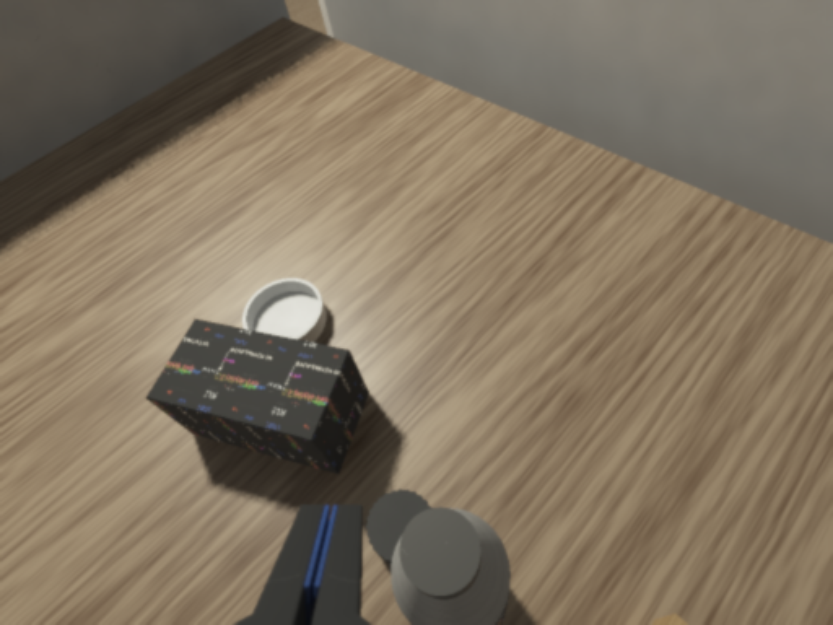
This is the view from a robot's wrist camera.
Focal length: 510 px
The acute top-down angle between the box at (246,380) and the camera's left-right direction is 17 deg.
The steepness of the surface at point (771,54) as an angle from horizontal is 90 deg.
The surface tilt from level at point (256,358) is 0 deg.
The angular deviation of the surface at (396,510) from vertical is 90 deg.
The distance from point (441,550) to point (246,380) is 21 cm.
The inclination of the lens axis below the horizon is 55 deg.
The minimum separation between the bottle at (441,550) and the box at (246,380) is 9 cm.
